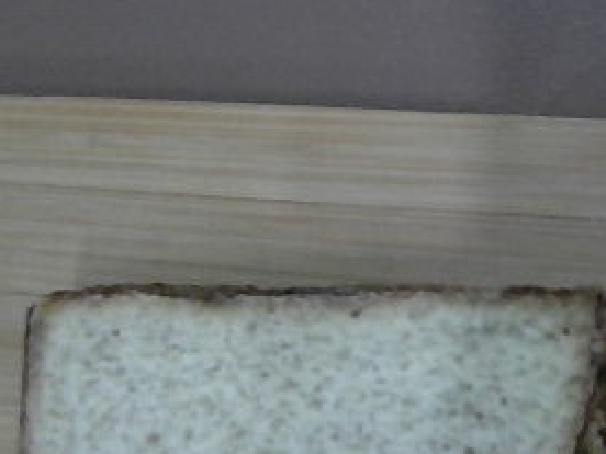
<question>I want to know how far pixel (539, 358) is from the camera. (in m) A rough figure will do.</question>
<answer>approximately 0.14 m</answer>
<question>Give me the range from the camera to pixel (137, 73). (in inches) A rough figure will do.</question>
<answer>approximately 9 in</answer>
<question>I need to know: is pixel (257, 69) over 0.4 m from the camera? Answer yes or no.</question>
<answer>no</answer>
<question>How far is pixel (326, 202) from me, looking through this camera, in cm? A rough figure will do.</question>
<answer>approximately 20 cm</answer>
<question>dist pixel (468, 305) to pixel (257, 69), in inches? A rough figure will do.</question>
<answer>approximately 4 in</answer>
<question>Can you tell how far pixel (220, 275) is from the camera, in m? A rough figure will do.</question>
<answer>approximately 0.21 m</answer>
